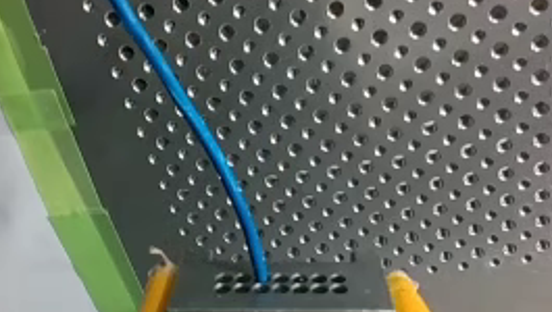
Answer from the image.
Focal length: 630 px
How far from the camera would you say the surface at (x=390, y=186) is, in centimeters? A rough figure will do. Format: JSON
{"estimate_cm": 39}

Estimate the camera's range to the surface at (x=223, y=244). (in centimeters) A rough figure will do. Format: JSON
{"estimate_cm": 43}

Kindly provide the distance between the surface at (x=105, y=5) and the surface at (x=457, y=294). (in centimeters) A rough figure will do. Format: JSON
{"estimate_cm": 30}

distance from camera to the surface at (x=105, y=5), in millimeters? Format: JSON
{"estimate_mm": 347}

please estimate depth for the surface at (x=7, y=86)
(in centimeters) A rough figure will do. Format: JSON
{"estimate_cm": 38}

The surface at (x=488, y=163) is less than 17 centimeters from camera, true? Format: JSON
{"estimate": false}

